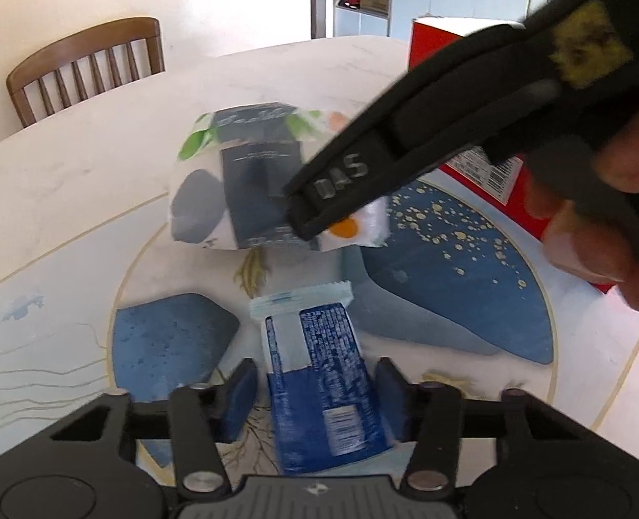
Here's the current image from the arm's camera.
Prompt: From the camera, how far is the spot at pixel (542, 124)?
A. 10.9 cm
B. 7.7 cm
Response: B. 7.7 cm

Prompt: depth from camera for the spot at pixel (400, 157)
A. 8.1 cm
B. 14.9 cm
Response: A. 8.1 cm

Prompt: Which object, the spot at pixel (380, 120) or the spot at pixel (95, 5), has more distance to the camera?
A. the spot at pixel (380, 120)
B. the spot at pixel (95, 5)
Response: B. the spot at pixel (95, 5)

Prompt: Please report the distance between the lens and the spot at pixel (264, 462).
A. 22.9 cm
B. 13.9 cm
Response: B. 13.9 cm

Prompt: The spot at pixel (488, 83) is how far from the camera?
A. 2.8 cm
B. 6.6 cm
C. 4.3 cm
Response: B. 6.6 cm

